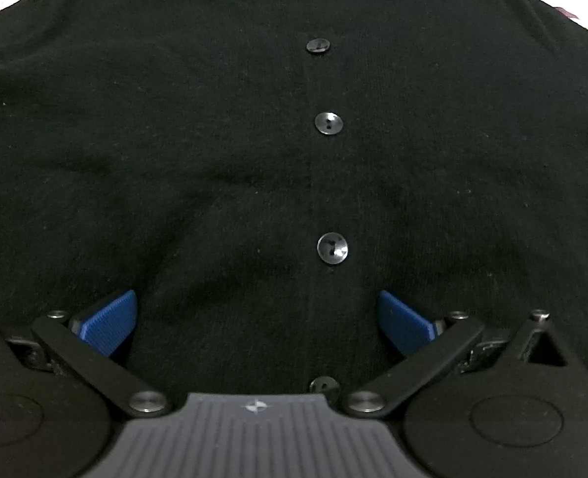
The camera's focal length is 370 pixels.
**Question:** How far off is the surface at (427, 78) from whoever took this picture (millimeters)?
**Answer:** 168

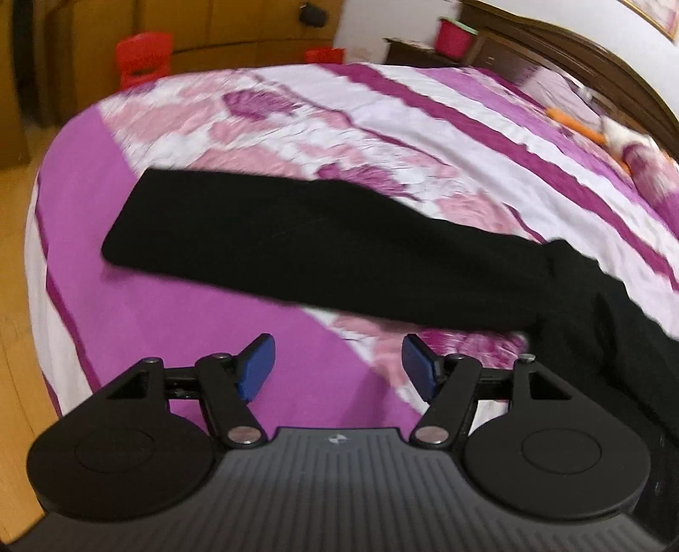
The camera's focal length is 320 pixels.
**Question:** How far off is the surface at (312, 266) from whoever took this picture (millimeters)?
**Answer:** 209

